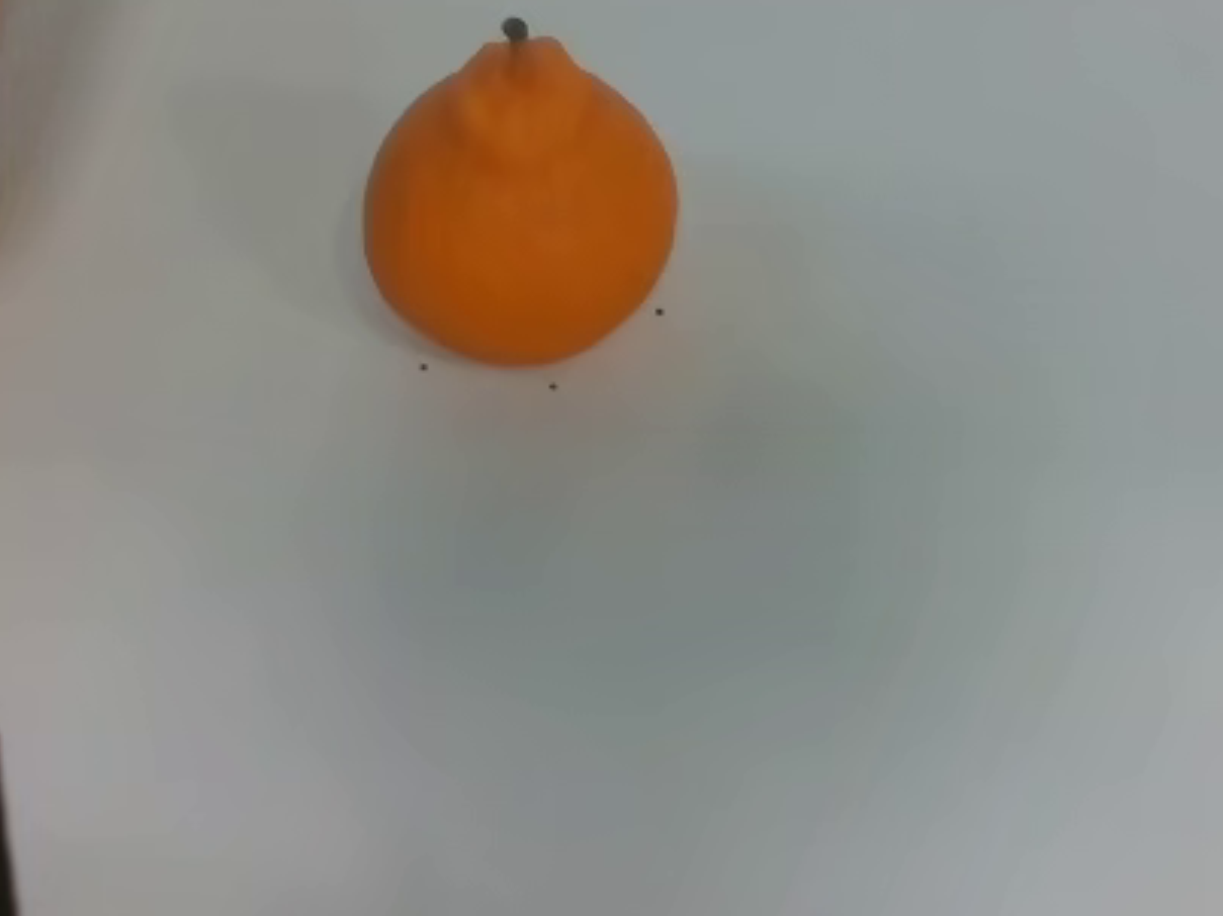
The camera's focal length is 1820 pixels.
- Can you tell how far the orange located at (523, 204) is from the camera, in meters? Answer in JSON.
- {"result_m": 0.450}
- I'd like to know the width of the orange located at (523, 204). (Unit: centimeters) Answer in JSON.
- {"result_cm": 7.7}
